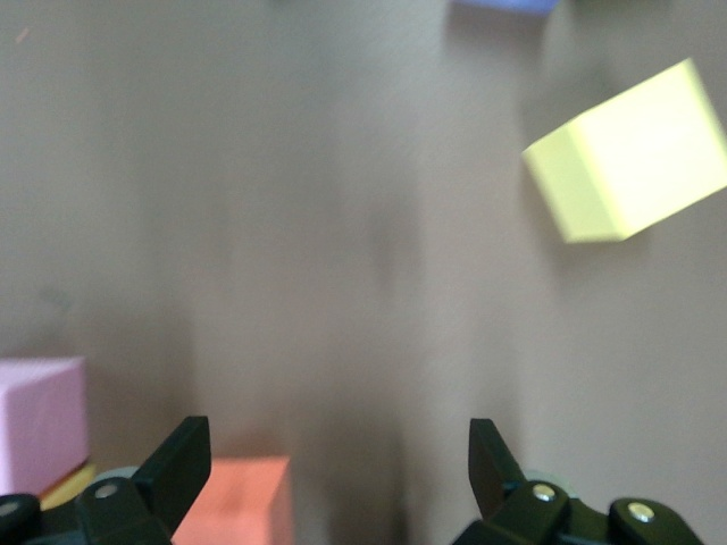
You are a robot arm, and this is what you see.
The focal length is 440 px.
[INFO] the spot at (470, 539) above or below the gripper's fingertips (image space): Below.
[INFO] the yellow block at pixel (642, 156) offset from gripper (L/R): 5.6 inches right.
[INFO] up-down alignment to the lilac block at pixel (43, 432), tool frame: 1.1 inches down.
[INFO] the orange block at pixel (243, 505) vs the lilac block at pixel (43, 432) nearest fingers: The orange block.
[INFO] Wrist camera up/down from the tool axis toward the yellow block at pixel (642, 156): Up.
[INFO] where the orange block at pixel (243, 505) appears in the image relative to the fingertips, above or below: Below.
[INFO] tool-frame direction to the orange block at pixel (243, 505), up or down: Down.
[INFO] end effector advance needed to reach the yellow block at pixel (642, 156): 2.1 inches.
